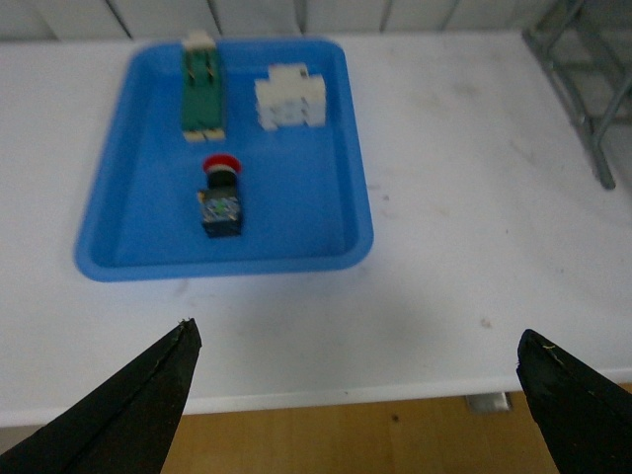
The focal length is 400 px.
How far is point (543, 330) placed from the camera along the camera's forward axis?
1.082 feet

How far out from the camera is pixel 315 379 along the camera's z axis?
30.6 centimetres

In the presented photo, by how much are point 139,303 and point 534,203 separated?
389mm

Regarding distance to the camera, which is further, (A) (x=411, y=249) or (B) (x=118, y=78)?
(B) (x=118, y=78)

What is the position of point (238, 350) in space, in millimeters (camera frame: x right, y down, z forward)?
(-62, 86, 318)

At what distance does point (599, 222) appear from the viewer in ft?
1.269

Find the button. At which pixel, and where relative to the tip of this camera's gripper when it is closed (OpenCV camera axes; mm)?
(221, 197), offset (-92, -61, 246)

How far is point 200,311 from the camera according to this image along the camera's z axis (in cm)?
33.6

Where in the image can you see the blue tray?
(227,265)

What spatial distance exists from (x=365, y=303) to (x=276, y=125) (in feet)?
0.734

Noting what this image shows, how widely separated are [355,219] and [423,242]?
0.246 ft

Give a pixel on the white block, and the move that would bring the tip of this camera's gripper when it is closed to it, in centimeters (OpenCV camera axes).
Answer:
[290,97], offset (-3.5, -17.4, 31.1)

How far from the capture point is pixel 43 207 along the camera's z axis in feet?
1.265

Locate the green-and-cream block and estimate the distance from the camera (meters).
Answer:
(201, 90), 0.425 meters

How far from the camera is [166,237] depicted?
0.366m

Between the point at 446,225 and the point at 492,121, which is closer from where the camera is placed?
the point at 446,225

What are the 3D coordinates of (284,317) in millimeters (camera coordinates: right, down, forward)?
(-26, 63, 333)

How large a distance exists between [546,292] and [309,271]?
213 millimetres

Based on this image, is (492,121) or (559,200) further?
(492,121)

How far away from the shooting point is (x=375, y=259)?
36.3 centimetres

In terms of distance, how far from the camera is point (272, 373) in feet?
1.011
